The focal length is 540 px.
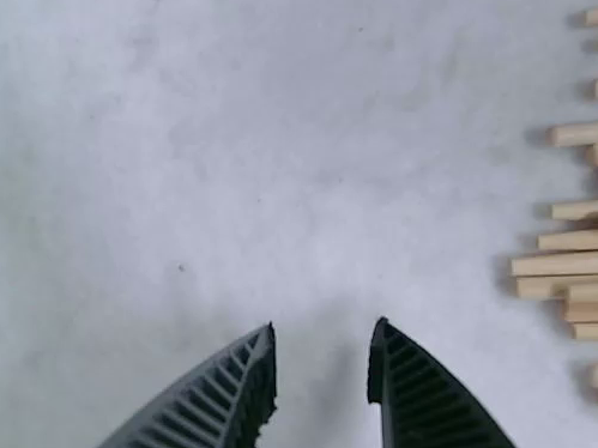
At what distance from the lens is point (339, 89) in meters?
0.14

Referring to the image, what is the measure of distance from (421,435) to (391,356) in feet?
0.08

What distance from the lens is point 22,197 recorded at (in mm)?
143

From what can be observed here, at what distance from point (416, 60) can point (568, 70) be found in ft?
0.11

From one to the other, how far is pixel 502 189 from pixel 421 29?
0.144ft

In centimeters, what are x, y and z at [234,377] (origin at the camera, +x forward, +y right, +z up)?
(10.2, -1.2, -2.9)

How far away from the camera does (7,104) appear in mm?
147

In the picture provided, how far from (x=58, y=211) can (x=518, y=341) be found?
0.384ft

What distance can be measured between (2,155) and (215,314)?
7.2cm

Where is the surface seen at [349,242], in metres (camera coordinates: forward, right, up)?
(0.131, 0.012, -0.004)

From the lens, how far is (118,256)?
0.14 m

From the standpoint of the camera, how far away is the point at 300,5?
140mm

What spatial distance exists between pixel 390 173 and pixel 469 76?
3.0cm

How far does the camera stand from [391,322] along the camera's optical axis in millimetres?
127

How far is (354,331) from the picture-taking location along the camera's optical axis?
0.13m

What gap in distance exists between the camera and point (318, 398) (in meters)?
0.13

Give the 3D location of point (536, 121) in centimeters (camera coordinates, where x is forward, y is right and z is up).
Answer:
(12.9, 5.5, 2.4)

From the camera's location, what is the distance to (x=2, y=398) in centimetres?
13.7
